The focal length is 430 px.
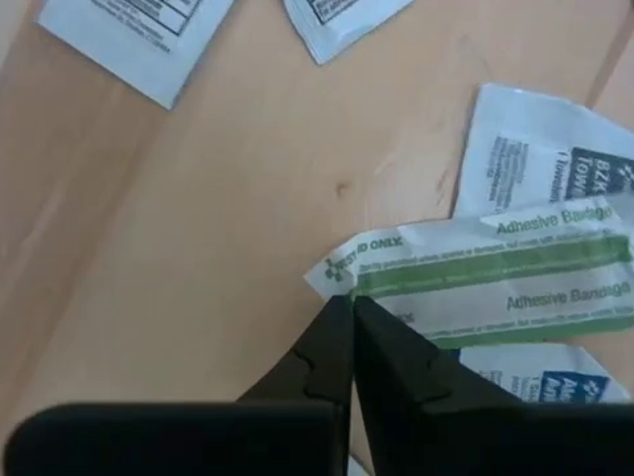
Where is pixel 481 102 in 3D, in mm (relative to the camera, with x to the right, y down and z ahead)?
(39, -32, 103)

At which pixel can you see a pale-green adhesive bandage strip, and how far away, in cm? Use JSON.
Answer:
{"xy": [495, 265], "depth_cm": 10.5}

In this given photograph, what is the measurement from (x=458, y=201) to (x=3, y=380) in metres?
0.117

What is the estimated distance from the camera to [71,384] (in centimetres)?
10.2

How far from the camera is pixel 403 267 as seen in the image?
10.4cm

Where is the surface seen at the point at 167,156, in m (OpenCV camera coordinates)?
(-0.035, -0.019, 0.099)

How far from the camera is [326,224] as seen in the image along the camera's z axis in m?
0.104

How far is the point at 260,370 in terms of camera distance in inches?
4.18

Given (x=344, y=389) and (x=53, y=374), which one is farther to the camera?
(x=53, y=374)

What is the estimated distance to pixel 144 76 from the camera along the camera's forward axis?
97 mm

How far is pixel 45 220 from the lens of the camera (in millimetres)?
98

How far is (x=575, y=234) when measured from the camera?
0.346 feet

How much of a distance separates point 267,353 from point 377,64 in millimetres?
75

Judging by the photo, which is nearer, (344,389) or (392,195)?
(344,389)

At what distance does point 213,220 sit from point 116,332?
0.117 ft

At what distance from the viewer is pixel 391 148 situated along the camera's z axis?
10.3cm

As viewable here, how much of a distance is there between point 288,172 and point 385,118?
1.04 inches

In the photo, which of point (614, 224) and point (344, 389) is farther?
point (614, 224)
